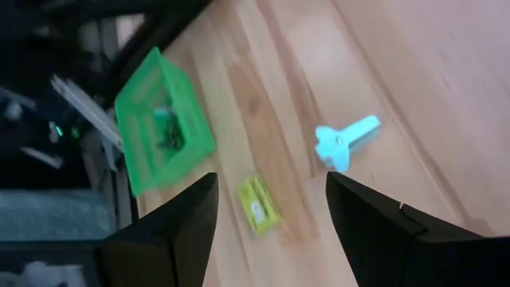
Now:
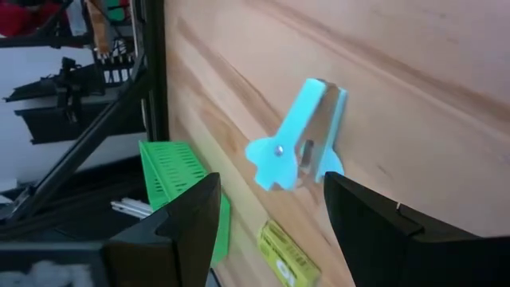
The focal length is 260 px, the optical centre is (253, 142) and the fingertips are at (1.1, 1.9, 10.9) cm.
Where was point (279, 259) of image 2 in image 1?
[256, 201]
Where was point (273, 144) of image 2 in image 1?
[335, 136]
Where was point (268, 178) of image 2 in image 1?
[328, 151]
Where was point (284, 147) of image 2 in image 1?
[342, 142]
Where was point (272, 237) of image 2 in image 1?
[258, 184]
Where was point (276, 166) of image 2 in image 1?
[336, 148]
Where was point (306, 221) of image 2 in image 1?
[293, 185]
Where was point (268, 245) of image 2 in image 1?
[252, 189]
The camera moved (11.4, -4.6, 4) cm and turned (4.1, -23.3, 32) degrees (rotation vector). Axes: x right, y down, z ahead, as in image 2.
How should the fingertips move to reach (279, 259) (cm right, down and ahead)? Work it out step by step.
In image 1: (256, 201)
Lens distortion: small
Corrected for the turn = (256, 201) rotated by (-4.1, 23.3, -32) degrees = (407, 185)
Shift in x = 407 - 279 = 128 px
Pixels from centre = 407 - 253 = 154 px
Depth = (focal length · move right - pixels from centre · move ahead) / shift = (260 · 11.4 - 154 · 4) / 128 = (2964 - 616) / 128 = 2348 / 128 = 18.3 cm
Right of the camera = (x - centre x) · depth / focal length = (279 - 253) · 18.3 / 260 = 1.8 cm
Down from the camera = (y - centre y) · depth / focal length = (259 - 142) · 18.3 / 260 = 8.2 cm
Offset = (right, down, depth) - fingertips = (1.8, 8.2, 18.3) - (1.1, 1.9, 10.9) = (0.7, 6.3, 7.4) cm
If I closed now, would that point be between the fingertips? no
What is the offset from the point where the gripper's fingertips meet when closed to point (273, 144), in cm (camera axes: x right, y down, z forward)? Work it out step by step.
In image 1: (335, 136)
Lens distortion: small
Corrected for the turn = (335, 136) rotated by (-4.1, 23.3, -32) degrees = (454, 68)
Shift in x = 454 - 273 = 181 px
Pixels from centre = 454 - 253 = 201 px
Depth = (focal length · move right - pixels from centre · move ahead) / shift = (260 · 11.4 - 201 · 4) / 181 = (2964 - 804) / 181 = 2160 / 181 = 11.9 cm
Right of the camera = (x - centre x) · depth / focal length = (273 - 253) · 11.9 / 260 = 0.9 cm
Down from the camera = (y - centre y) · depth / focal length = (144 - 142) · 11.9 / 260 = 0.1 cm
Offset = (right, down, depth) - fingertips = (0.9, 0.1, 11.9) - (1.1, 1.9, 10.9) = (-0.2, -1.8, 1.0) cm
If I closed now, would that point be between the fingertips? no
